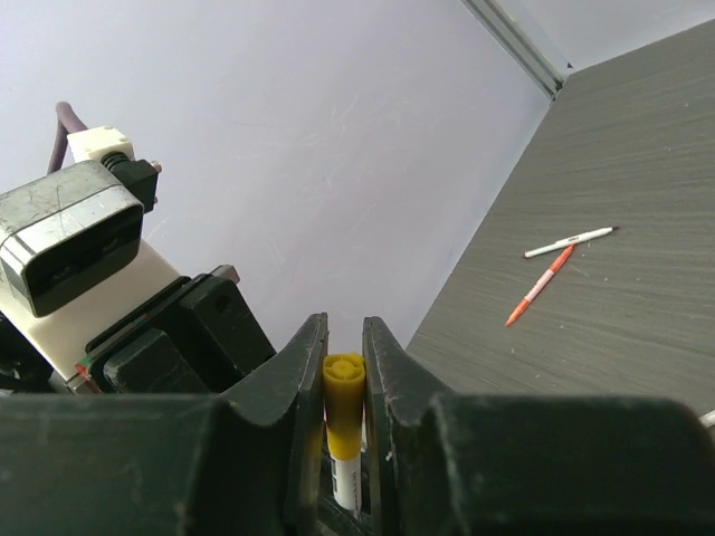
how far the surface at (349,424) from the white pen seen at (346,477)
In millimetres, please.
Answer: 31 millimetres
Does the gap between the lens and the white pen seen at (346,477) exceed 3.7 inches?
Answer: yes
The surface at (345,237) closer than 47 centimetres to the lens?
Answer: no
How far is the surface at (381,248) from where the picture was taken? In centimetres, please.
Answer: 79.2 centimetres
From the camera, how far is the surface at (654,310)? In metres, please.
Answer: 0.416 metres
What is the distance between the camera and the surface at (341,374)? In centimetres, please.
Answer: 11.5 centimetres
